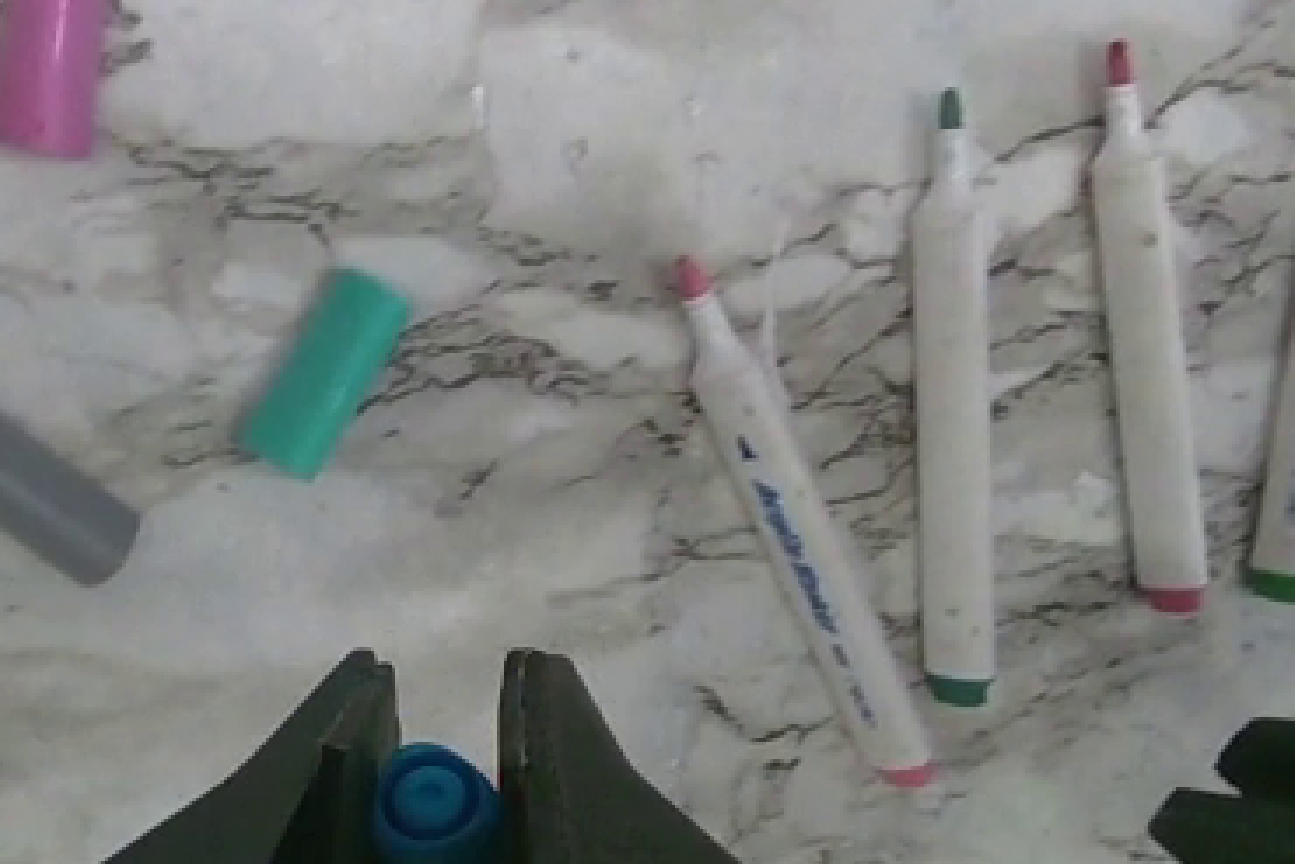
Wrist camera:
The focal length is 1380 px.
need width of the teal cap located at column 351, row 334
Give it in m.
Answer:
0.012 metres
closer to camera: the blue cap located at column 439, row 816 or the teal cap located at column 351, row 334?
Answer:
the blue cap
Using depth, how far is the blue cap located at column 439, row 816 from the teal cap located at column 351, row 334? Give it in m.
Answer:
0.089 metres
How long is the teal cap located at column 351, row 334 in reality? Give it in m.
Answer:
0.030 metres
